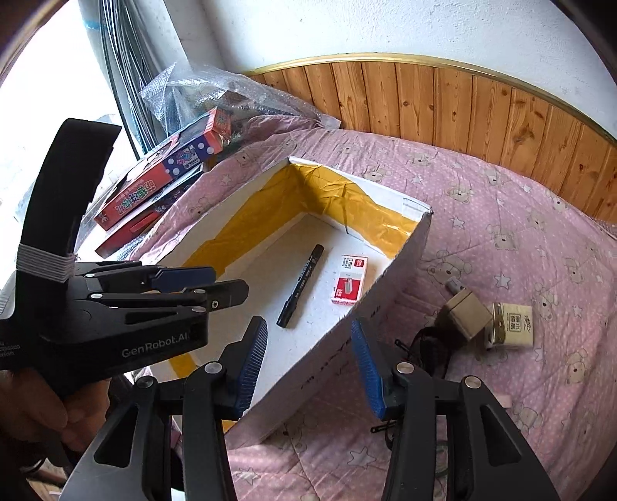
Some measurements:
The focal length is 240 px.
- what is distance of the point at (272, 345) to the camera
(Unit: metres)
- 0.290 metres.
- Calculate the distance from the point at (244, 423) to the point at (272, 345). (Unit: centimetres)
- 14.9 centimetres.
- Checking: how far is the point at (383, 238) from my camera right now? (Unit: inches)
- 12.0 inches.
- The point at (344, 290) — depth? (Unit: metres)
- 0.298 metres.
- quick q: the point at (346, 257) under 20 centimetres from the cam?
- No.
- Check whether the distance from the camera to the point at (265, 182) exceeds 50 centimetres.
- No.
